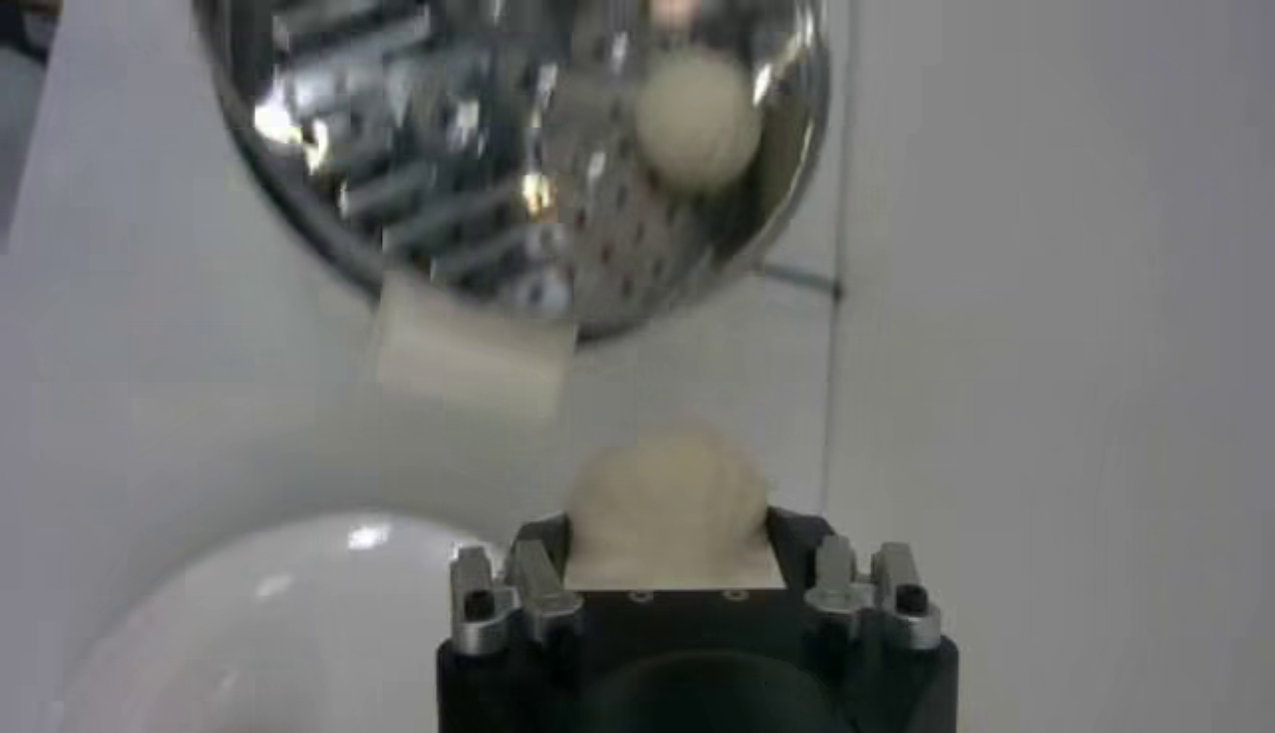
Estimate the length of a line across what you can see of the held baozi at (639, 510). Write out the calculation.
Physical size ~ 6.8 cm
Edge pixels: (569, 512), (766, 508)
Size in pixels = sqrt((766 - 569)**2 + (512 - 508)**2) = 197 px
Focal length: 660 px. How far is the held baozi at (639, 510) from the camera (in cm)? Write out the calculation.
Distance from the camera = focal length * physical size / size in pixels = 660 * 6.8 / 197 = 22.8 cm
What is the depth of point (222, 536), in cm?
41.2
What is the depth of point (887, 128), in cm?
58.8
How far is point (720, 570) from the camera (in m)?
0.21
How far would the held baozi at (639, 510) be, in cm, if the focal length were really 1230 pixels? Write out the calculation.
Distance from the camera = focal length * physical size / size in pixels = 1230 * 6.8 / 197 = 42.5 cm
